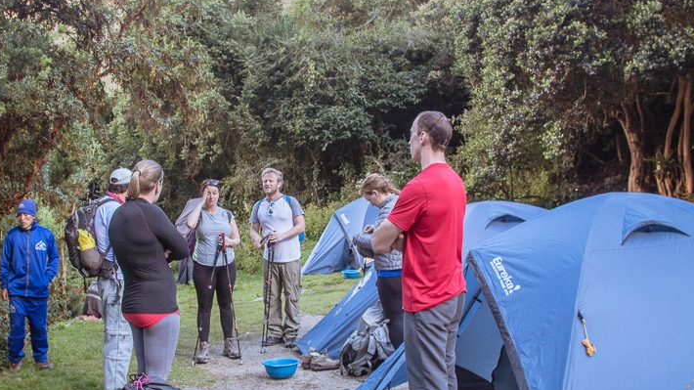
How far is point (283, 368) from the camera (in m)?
6.293
